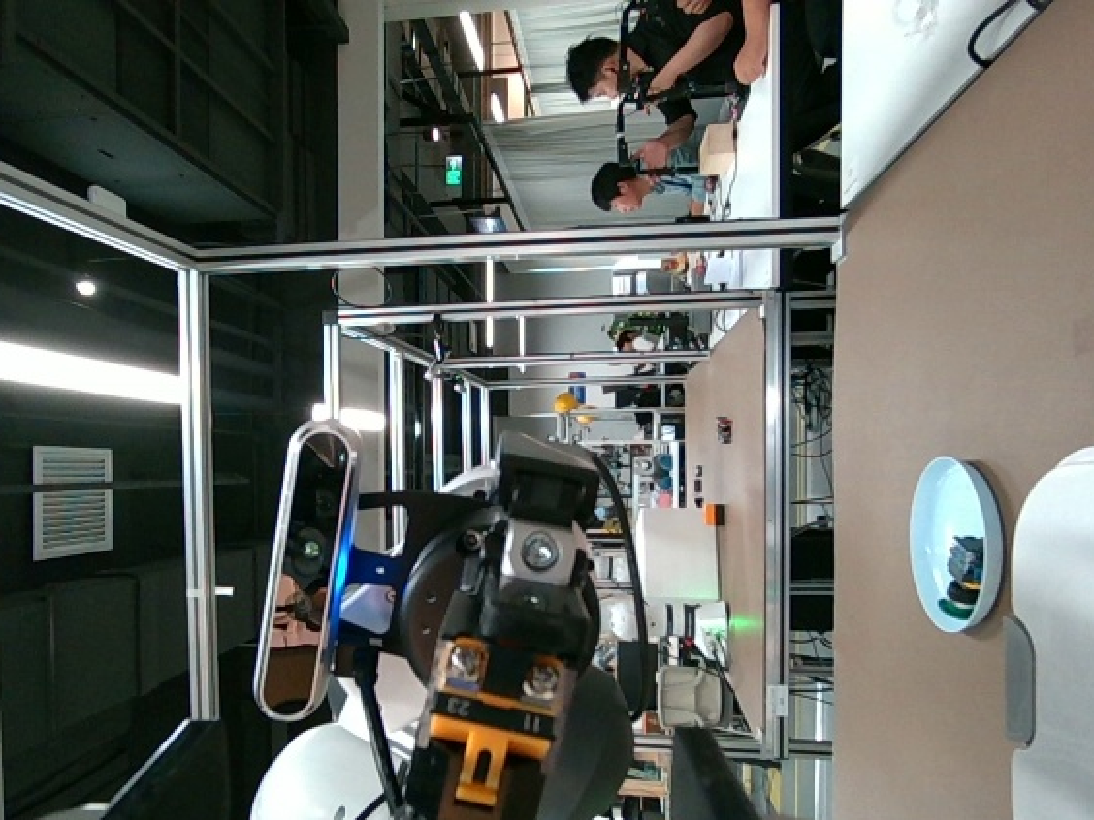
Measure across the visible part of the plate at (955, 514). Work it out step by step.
Real size ≈ 17.3 cm
Edges: (957, 460), (957, 630)
Size in the image = 630 - 460 = 170 px
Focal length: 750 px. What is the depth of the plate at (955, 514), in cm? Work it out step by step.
Depth = focal length * real size / size in the image = 750 * 17.3 / 170 = 76.3 cm
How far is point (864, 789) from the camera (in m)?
1.126
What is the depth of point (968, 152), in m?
0.772
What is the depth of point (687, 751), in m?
0.134
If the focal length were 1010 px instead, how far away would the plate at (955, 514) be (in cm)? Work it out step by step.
Depth = focal length * real size / size in the image = 1010 * 17.3 / 170 = 102.8 cm
